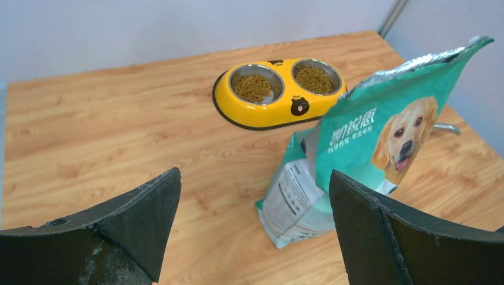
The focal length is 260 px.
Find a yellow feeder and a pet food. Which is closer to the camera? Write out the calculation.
Yellow feeder: at (293, 106), depth: about 61.7 cm
Pet food: at (364, 141), depth: about 27.0 cm
Depths: 27.0 < 61.7
Closer to the camera: pet food
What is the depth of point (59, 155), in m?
0.505
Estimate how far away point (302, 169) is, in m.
0.345
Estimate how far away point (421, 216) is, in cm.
8.6
